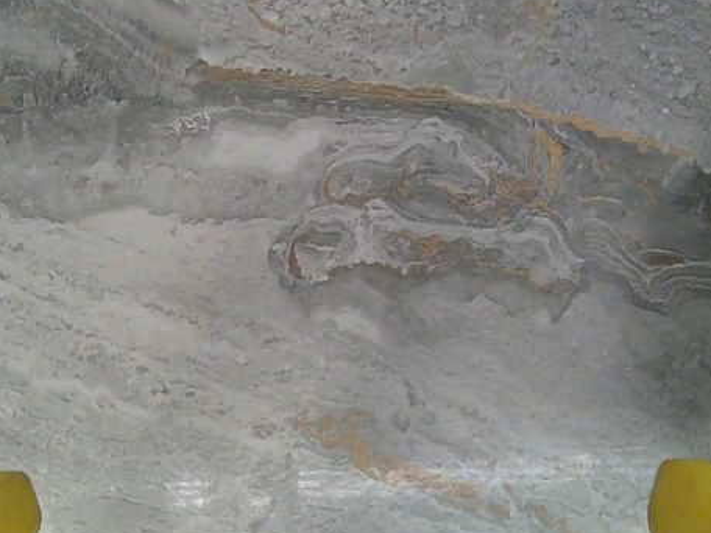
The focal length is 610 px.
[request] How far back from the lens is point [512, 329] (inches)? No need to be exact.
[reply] Maybe 8 inches.
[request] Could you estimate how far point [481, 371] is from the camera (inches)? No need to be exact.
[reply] I'd say 8 inches.
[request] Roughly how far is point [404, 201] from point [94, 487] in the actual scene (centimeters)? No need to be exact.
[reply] approx 14 centimeters
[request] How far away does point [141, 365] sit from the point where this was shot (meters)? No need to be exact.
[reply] The depth is 0.20 meters.
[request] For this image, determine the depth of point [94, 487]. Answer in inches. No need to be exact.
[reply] 8 inches or so.
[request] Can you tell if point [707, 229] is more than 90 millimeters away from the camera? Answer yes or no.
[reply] yes
